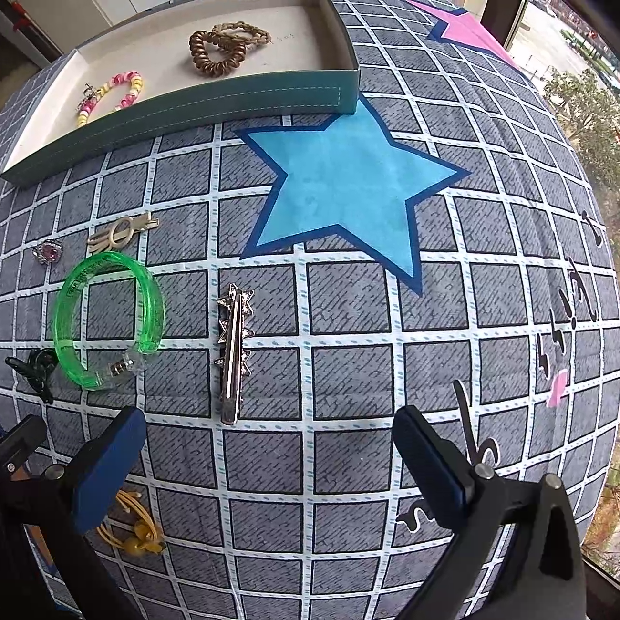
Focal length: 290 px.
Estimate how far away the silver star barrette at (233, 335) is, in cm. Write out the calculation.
Actual span ~ 6.5 cm
Edge pixels: (230, 424), (236, 286)
Apparent span = sqrt((236 - 230)**2 + (424 - 286)**2) = 138 px
Distance from the camera = focal length * actual span / apparent span = 290 * 6.5 / 138 = 13.7 cm
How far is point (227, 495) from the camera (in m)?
0.132
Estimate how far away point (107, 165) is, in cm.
16.4
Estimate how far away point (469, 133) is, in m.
0.127
